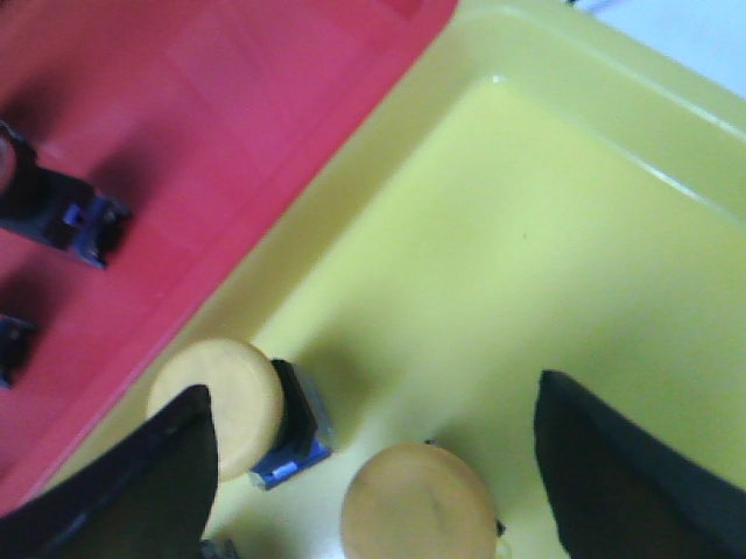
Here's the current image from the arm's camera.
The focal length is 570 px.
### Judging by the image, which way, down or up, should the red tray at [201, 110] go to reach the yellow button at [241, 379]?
down

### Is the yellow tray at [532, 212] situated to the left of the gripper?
no

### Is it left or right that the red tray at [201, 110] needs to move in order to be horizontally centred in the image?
right

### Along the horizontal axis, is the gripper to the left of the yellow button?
no

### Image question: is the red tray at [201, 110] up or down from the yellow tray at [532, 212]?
up

